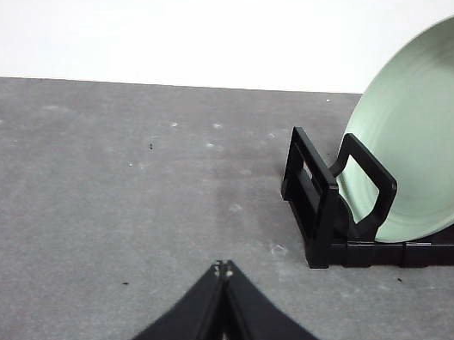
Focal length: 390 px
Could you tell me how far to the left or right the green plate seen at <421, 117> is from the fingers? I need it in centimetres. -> 17.8 centimetres right
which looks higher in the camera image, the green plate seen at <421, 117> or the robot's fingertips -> the green plate seen at <421, 117>
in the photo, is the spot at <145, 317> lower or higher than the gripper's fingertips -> lower
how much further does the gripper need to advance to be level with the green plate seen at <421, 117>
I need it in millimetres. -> 239 millimetres
